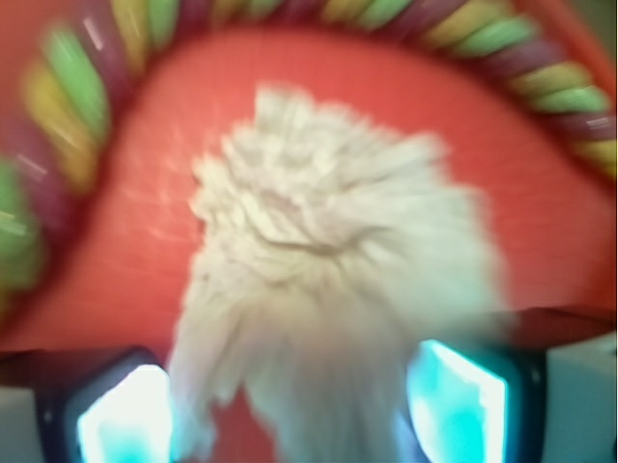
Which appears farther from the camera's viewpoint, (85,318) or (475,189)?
(475,189)

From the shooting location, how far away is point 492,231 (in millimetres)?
88

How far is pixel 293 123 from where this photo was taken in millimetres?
78

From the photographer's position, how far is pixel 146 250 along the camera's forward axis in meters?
0.075

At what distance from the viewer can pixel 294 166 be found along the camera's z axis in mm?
74

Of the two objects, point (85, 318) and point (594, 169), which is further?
point (594, 169)

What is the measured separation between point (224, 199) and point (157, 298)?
0.026 metres

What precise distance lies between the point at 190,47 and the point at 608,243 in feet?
0.450

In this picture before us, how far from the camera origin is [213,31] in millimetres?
81

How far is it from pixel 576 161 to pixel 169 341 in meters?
0.128

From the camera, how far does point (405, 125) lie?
0.087 metres

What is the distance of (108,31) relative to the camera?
0.224 feet

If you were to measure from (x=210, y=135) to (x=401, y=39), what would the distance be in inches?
2.42

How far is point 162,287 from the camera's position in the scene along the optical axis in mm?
70

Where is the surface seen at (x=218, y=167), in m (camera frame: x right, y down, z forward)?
(-0.018, -0.017, 0.076)

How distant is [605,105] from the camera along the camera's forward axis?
83 mm

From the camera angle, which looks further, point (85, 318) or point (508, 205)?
point (508, 205)

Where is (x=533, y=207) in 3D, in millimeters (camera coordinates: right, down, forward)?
(71, -8, 90)

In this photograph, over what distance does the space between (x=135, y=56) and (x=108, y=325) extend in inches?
2.46

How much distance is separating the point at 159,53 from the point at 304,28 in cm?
3.9

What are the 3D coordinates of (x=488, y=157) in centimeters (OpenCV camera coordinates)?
(5.7, -2.3, 9.0)
